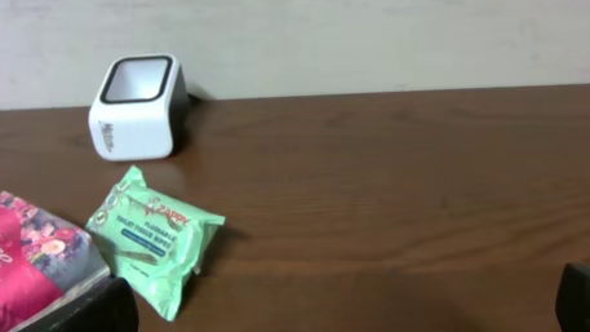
If we only count the gripper's forward direction, how far is the mint-green packet located at (x=152, y=230) from the fingertips in metres? 0.187
Looking at this frame, should the TCP go left to align with the mint-green packet located at (x=152, y=230)? True or false? true
